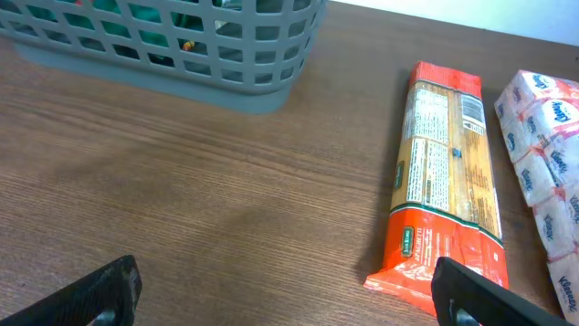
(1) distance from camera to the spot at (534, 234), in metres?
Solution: ~0.257 m
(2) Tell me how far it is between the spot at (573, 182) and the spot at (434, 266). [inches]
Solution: ~5.9 in
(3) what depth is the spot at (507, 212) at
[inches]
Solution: ~10.6 in
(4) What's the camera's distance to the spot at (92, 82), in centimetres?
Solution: ~32.9 cm
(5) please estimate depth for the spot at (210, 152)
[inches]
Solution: ~11.0 in
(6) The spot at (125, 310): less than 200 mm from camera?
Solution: Yes
